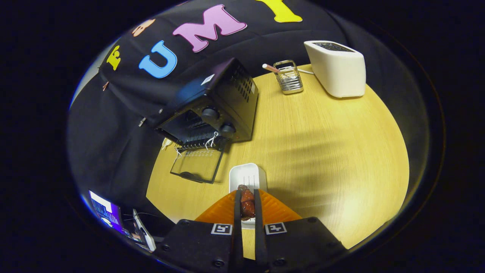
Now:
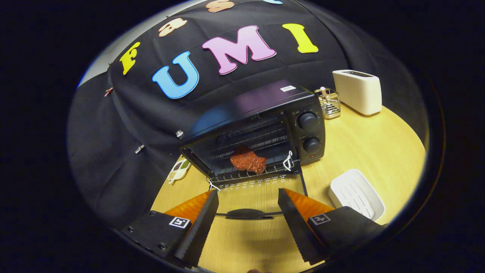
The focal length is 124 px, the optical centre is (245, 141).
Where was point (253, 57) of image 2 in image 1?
[222, 32]
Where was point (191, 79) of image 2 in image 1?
[170, 60]
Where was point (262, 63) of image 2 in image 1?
[234, 36]
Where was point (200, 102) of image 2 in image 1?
[183, 77]
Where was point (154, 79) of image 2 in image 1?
[140, 67]
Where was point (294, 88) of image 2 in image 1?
[209, 79]
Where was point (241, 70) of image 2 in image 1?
[213, 45]
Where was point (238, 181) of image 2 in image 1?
[196, 149]
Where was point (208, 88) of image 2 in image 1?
[188, 65]
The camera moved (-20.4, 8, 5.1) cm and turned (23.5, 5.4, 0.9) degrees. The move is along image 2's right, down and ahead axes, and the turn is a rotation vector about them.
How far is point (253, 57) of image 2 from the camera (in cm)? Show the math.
Same point in image 1: (222, 32)
Lens distortion: too large to triangulate
Depth by eye ≈ 51.5 cm
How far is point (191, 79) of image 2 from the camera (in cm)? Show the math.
Same point in image 1: (170, 60)
Lens distortion: too large to triangulate
Depth by eye ≈ 58.6 cm
